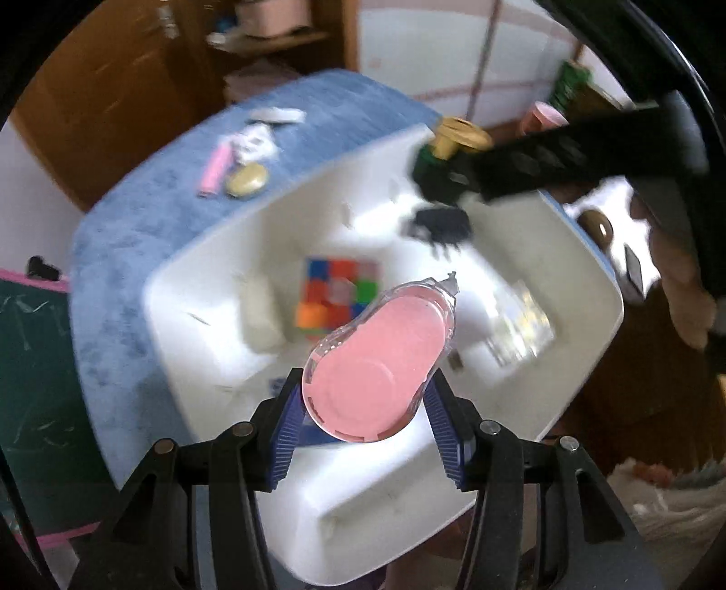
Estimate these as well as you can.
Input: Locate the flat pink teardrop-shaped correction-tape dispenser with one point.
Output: (377, 363)
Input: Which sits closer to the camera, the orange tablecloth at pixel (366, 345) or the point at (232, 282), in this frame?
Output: Orange tablecloth not found
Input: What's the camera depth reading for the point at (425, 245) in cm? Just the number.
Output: 26.2
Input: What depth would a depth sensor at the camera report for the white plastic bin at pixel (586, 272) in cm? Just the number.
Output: 18.1
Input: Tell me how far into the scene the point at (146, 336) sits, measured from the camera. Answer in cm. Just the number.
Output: 22.7
